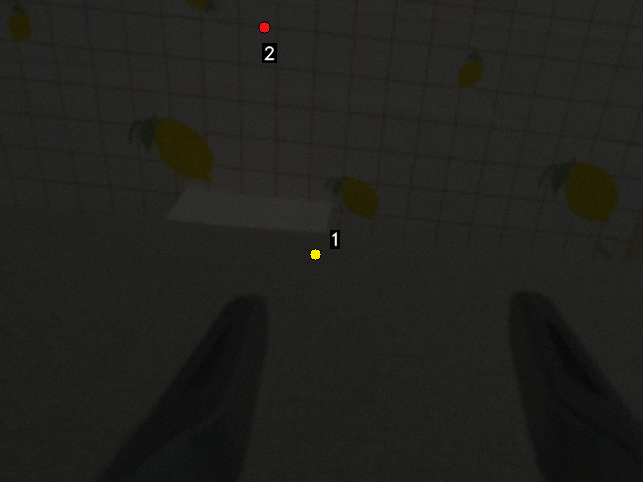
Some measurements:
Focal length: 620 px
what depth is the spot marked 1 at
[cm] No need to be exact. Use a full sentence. The depth at the spot marked 1 is 39 cm.
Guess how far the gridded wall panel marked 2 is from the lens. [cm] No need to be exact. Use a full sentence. From the viewpoint of this photo, the gridded wall panel marked 2 is 83 cm away.
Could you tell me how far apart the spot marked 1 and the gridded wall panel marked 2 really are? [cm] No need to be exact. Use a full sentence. A straight line from the spot marked 1 to the gridded wall panel marked 2 would be 53 cm long.
